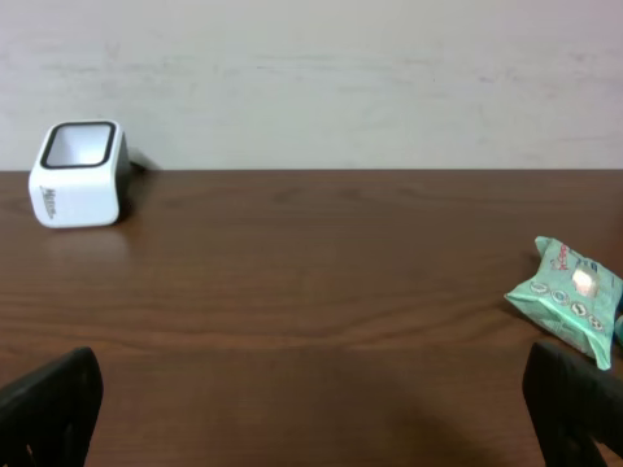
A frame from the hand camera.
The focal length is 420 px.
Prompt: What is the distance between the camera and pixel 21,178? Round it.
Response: Looks like 23 in.

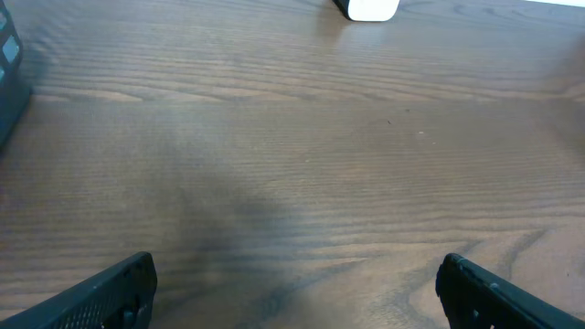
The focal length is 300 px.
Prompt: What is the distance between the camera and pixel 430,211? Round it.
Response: Looks like 10 in.

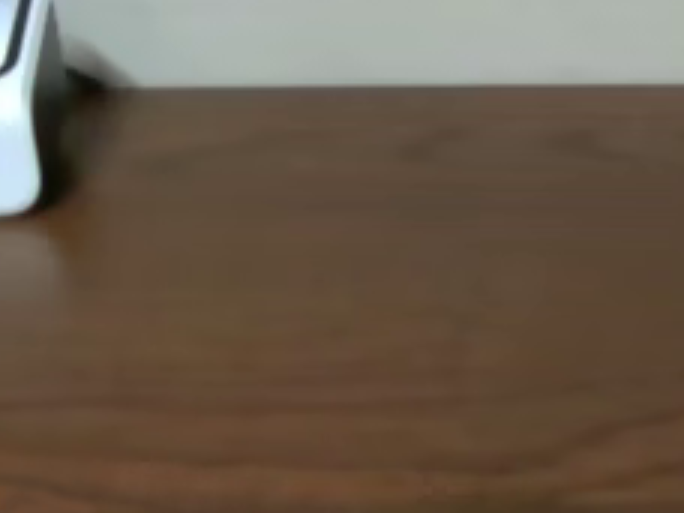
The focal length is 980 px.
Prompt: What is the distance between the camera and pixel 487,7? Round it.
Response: Looks like 22 in.

